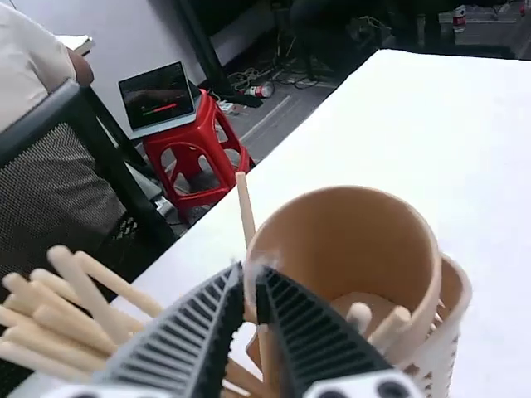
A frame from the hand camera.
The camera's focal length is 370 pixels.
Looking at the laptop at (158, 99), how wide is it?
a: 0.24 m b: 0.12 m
a

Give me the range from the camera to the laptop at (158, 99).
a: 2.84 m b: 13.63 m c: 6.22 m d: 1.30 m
d

